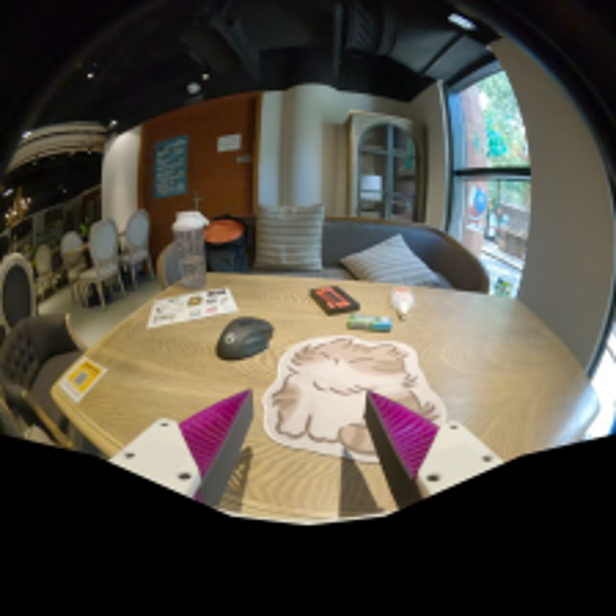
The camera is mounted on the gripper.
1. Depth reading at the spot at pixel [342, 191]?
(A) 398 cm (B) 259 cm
B
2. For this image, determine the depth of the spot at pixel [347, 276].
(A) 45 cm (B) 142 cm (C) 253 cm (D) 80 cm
B
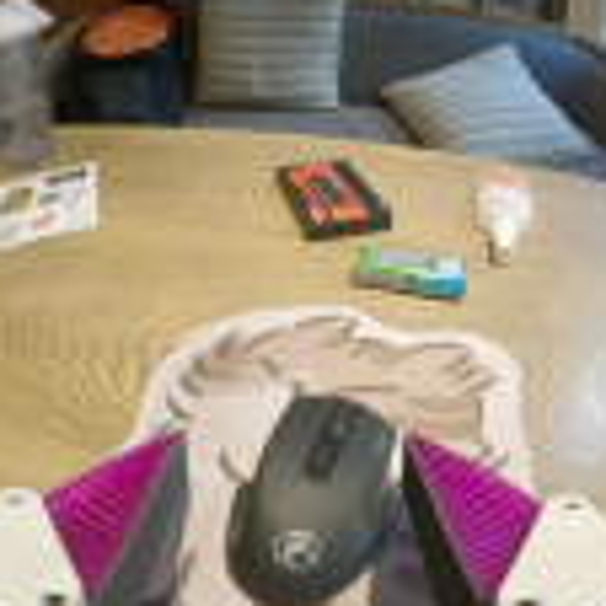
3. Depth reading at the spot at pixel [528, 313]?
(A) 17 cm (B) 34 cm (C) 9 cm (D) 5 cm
B
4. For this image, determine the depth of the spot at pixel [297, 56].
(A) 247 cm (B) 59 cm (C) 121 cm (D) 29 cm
C
